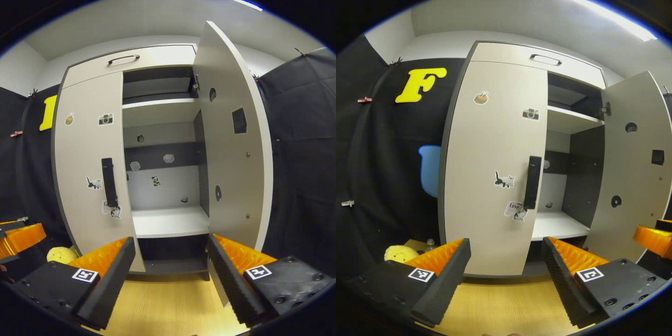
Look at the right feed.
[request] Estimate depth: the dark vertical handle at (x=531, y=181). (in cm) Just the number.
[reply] 35.1
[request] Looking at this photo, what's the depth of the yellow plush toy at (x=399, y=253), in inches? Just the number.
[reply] 16.1
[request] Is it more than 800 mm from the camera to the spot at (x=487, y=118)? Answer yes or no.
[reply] No
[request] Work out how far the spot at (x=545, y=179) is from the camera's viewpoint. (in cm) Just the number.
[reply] 68.6
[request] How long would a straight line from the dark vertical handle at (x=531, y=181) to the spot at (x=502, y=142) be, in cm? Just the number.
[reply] 13.3
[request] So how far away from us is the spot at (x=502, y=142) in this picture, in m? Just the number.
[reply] 0.372
